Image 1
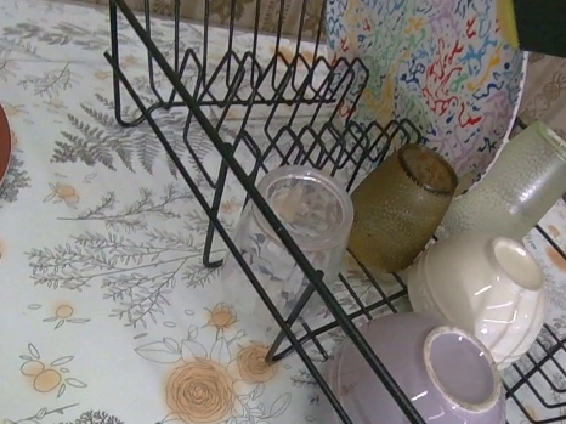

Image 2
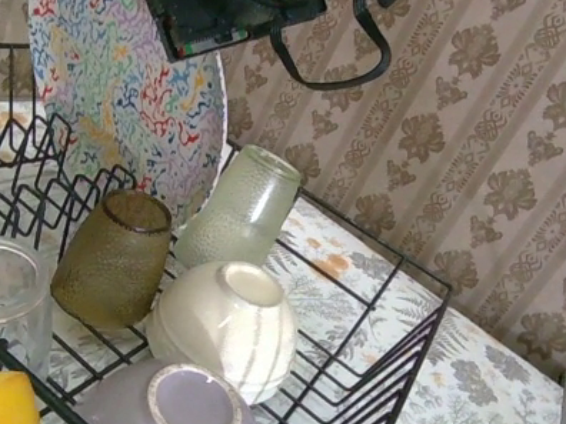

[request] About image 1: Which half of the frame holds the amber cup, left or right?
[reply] right
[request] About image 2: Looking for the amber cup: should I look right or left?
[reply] left
